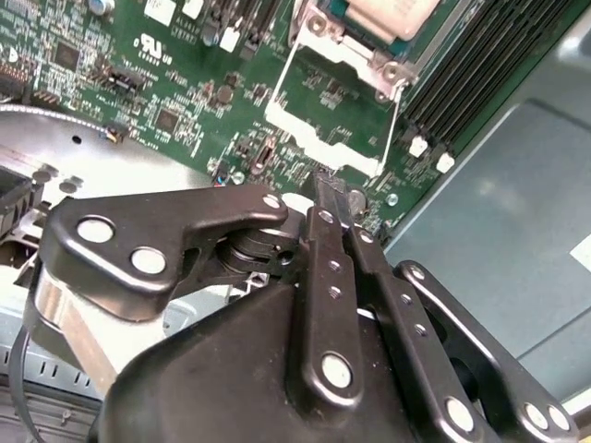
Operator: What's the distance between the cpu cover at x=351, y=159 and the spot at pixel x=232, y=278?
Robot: The distance from the cpu cover at x=351, y=159 to the spot at pixel x=232, y=278 is 8.6 cm.
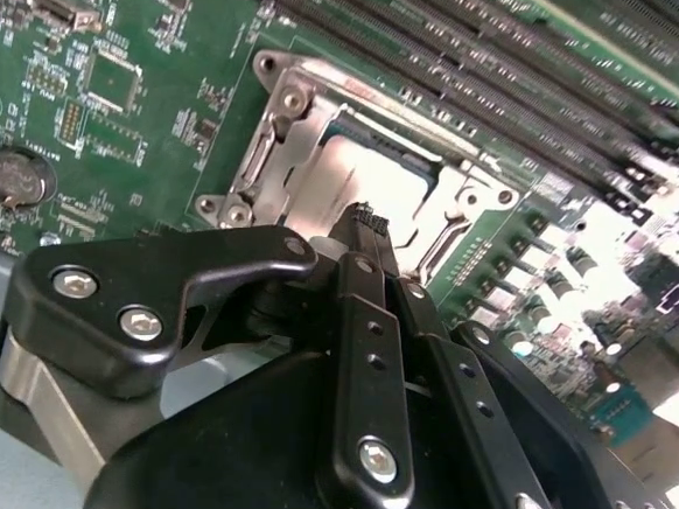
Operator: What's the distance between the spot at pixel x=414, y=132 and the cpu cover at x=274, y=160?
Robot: The distance from the spot at pixel x=414, y=132 to the cpu cover at x=274, y=160 is 4.8 cm.
